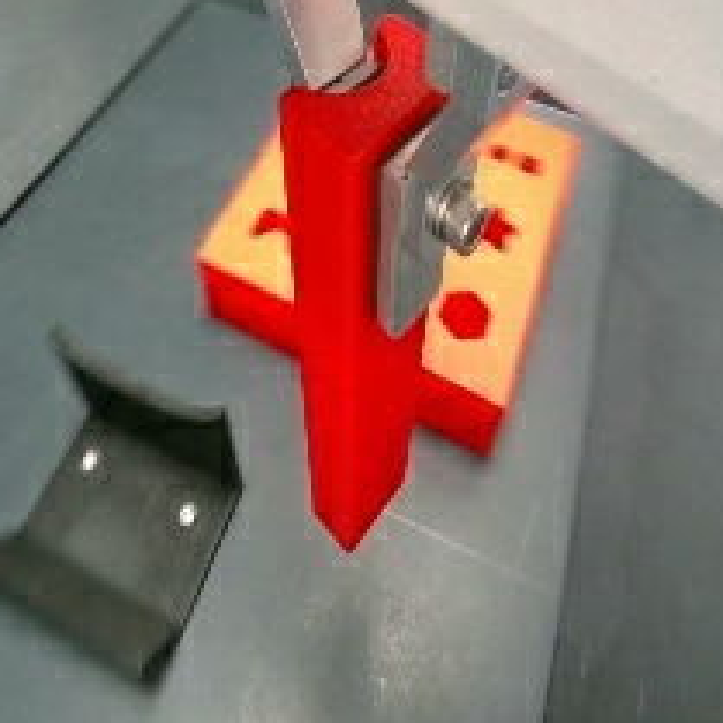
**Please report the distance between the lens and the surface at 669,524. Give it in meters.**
Approximately 0.301 meters.

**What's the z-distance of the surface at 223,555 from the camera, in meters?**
That's 0.338 meters.

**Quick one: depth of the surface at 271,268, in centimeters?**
Depth: 38.1 centimeters.

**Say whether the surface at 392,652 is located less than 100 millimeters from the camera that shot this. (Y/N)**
N

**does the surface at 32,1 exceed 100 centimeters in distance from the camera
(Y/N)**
N

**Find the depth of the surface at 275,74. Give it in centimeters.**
That's 57.5 centimeters.

